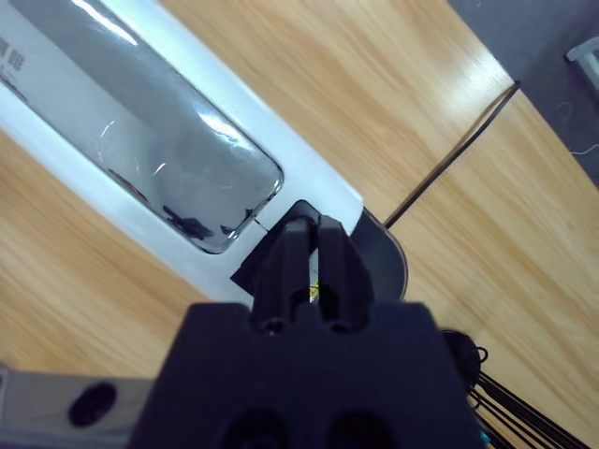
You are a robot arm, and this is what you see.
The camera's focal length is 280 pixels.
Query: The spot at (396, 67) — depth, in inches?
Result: Looks like 13.7 in.
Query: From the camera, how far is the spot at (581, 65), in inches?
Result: Close to 46.4 in.
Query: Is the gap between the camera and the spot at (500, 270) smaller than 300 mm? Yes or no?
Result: No.
